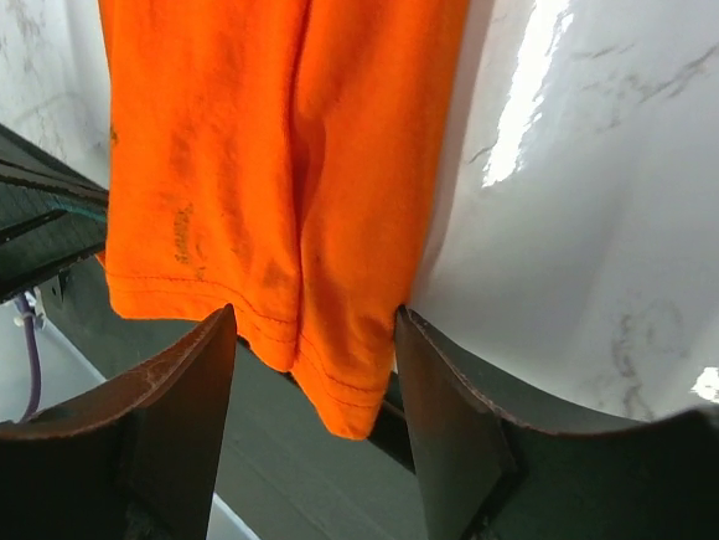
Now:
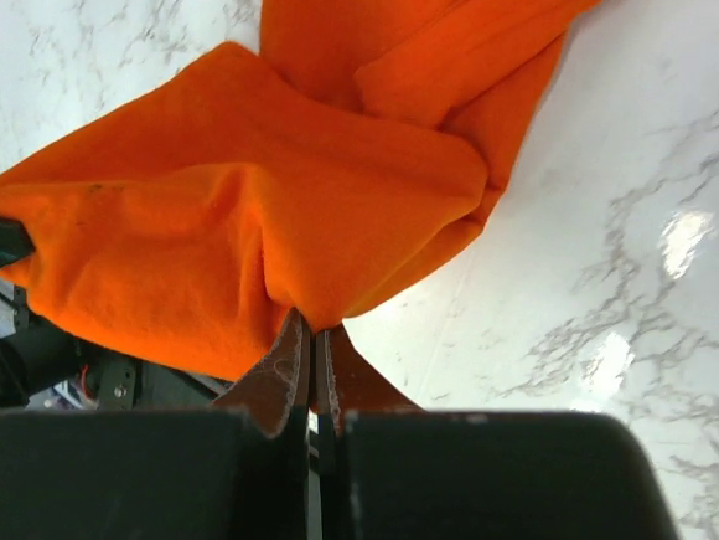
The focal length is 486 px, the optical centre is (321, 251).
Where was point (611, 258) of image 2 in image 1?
out of view
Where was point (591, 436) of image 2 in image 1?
on the gripper
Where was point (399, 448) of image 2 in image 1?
on the gripper
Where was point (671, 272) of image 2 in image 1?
out of view
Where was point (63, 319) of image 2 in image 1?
moved
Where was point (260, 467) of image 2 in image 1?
on the gripper
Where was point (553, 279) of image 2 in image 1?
out of view
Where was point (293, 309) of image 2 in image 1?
moved
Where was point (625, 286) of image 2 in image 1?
out of view
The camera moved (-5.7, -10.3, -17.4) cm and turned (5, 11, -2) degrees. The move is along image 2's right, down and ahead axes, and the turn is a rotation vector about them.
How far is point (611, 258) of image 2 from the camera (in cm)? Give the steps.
Match in image 1: out of view, so can't triangulate
Depth ≈ 23.6 cm
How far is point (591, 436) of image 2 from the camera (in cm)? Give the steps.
Match in image 1: it moves with the camera, so can't triangulate
Depth ≈ 3.3 cm
